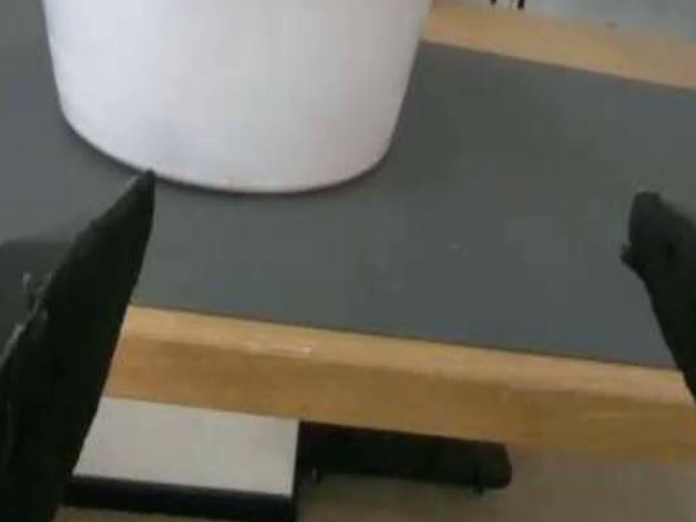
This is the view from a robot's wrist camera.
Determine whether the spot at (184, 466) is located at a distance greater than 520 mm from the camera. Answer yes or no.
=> Yes
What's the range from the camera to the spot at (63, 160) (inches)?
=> 12.2 in
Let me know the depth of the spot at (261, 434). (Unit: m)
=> 1.201 m
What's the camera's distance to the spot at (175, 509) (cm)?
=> 122.5 cm
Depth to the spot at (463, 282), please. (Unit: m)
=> 0.295 m
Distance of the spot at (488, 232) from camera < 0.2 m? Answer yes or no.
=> No
